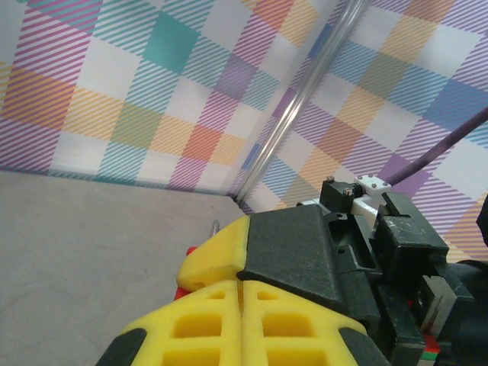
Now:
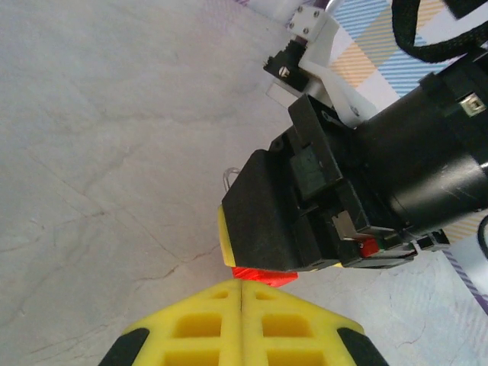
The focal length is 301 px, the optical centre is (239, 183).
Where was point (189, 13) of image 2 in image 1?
[151, 223]
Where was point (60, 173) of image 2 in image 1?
out of view
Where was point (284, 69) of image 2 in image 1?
moved
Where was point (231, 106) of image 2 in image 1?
hidden
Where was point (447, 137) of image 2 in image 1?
out of view
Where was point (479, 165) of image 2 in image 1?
out of view
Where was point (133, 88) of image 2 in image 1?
[117, 317]
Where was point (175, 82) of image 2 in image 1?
[146, 297]
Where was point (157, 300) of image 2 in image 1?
out of view
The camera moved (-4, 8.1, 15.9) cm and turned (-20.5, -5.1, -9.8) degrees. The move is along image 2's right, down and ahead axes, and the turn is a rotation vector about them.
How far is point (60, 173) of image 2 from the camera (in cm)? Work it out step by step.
Same point in image 1: out of view, so can't triangulate
Estimated depth ≈ 17.5 cm
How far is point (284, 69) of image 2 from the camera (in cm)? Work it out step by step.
Same point in image 1: it moved, so can't triangulate
Estimated depth ≈ 16.6 cm
